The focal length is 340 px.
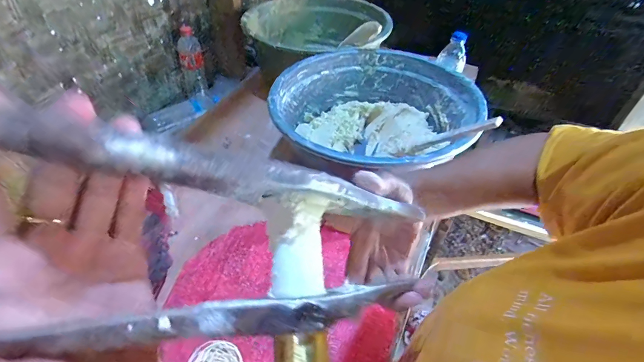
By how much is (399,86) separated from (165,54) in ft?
2.29

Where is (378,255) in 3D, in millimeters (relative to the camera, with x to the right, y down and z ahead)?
(55, 72, 331)

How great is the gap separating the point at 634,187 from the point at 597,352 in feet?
0.40

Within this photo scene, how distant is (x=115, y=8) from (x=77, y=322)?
93.5 centimetres

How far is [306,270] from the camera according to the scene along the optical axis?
22.4 cm

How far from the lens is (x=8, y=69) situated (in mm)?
678

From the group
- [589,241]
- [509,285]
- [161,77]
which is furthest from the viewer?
[161,77]

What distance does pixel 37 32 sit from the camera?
0.71 metres

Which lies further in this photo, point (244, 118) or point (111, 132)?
point (244, 118)

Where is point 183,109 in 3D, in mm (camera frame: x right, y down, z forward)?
(-411, -213, 1015)

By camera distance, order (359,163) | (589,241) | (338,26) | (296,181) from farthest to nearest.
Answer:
(338,26) → (359,163) → (589,241) → (296,181)

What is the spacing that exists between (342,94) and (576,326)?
2.408ft

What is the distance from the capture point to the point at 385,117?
0.86 meters

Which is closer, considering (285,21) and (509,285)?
(509,285)

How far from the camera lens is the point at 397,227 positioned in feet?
1.17

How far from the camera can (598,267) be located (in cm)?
24.7

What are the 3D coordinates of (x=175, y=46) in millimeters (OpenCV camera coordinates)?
(-448, -411, 1043)

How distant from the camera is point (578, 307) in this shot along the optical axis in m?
0.24

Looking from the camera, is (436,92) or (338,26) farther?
(338,26)

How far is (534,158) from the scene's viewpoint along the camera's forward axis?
0.41m

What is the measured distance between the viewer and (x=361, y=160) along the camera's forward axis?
1.773 ft

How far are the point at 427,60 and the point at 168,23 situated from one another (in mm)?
752

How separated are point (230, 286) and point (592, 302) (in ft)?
1.54
